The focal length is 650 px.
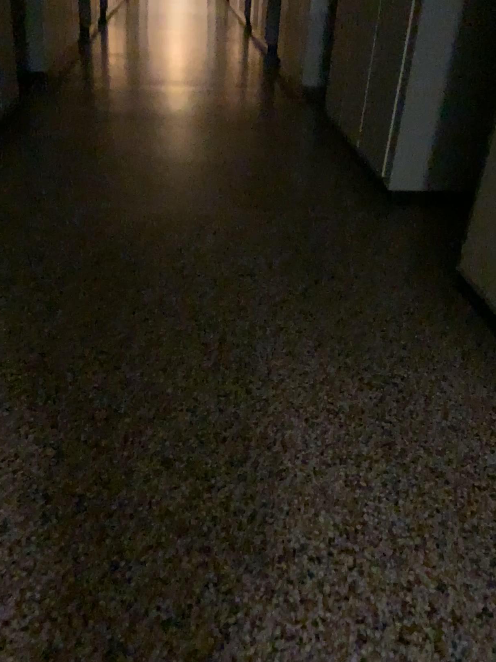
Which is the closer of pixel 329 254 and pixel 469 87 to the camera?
pixel 329 254

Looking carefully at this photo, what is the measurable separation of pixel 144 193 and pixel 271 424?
2262 millimetres

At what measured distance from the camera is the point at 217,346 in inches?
98.9

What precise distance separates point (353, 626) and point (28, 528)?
0.85m

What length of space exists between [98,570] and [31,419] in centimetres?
66

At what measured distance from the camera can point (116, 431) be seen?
2.06 metres

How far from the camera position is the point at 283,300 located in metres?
2.86

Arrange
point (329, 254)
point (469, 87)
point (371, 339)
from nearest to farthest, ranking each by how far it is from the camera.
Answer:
point (371, 339)
point (329, 254)
point (469, 87)

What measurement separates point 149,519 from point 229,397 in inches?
23.8

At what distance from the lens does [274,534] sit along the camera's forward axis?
5.66 feet

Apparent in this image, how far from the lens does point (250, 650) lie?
4.73 ft

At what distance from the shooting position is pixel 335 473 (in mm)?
1947

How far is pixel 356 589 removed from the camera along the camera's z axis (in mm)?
1593

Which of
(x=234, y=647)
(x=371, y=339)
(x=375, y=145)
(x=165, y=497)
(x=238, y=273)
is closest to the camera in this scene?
(x=234, y=647)

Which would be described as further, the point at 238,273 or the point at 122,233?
the point at 122,233

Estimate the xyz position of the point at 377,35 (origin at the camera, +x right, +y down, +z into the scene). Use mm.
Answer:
(827, -1878, 4095)

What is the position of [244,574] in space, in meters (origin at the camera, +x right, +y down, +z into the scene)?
(-0.01, 0.60, 1.61)

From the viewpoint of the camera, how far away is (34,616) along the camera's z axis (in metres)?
1.48

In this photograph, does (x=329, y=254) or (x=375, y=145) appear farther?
(x=375, y=145)

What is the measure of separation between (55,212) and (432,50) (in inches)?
89.8

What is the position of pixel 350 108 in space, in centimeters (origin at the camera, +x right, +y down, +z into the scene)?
(76, -164, 477)

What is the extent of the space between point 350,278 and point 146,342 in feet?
3.62

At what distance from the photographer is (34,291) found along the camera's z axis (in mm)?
2798
